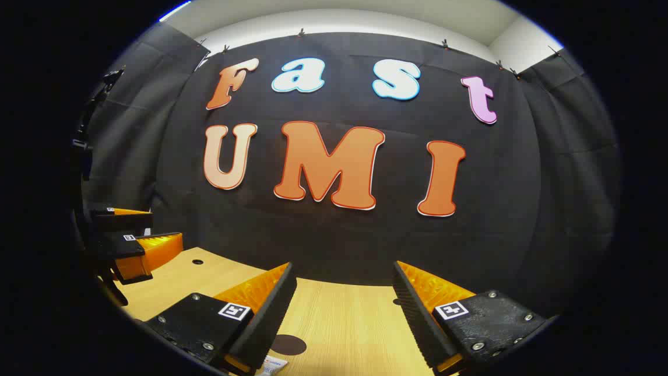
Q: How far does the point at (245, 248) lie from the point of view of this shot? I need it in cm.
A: Approx. 66.5 cm
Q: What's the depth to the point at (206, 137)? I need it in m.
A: Approx. 0.691 m
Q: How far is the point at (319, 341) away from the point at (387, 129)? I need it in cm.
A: Approx. 72.8 cm
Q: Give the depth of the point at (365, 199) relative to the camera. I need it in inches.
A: Approx. 23.0 in
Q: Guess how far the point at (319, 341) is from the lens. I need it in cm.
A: Approx. 32.3 cm
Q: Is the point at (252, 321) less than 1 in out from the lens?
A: No
